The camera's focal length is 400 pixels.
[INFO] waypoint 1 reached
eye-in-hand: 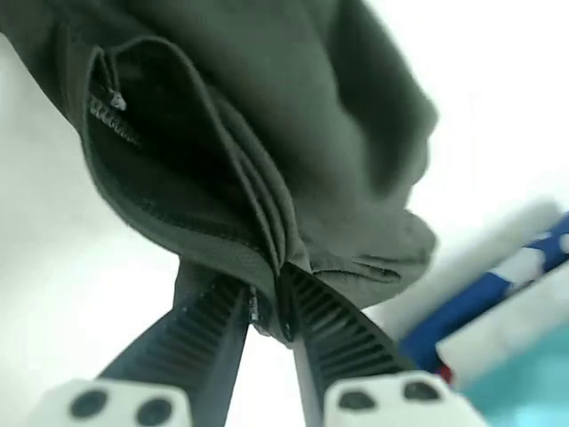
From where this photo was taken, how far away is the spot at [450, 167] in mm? About 200 mm
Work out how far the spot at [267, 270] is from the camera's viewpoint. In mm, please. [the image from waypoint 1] About 128 mm
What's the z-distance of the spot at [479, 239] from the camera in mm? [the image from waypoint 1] About 211 mm
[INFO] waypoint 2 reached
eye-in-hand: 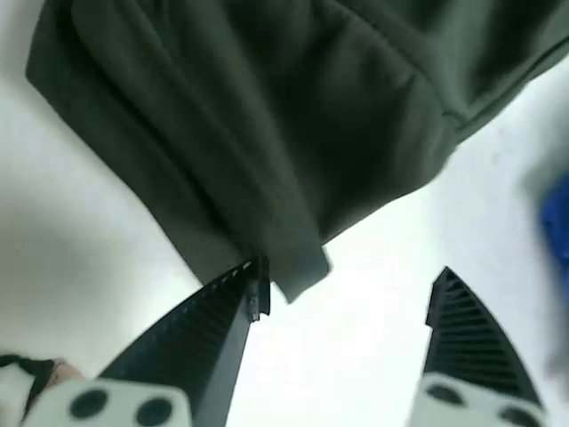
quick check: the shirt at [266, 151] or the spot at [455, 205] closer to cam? The shirt at [266, 151]
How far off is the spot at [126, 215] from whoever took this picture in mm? About 141 mm
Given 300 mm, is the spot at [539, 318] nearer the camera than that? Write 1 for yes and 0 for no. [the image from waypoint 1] 1
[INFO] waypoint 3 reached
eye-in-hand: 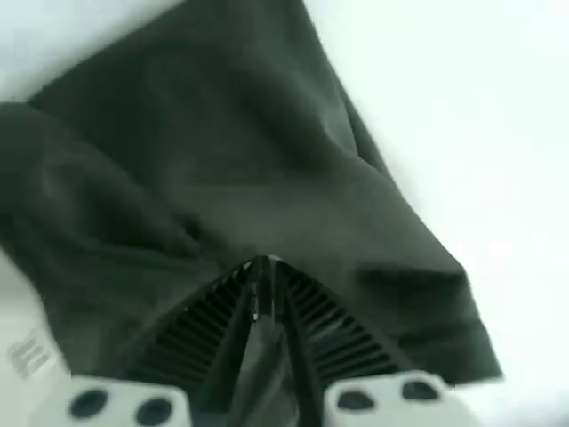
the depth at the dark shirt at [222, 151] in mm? About 166 mm
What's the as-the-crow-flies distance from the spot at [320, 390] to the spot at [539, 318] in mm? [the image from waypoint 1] About 142 mm
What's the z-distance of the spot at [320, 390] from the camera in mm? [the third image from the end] About 81 mm
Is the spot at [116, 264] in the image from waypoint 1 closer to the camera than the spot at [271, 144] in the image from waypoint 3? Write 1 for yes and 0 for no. 0
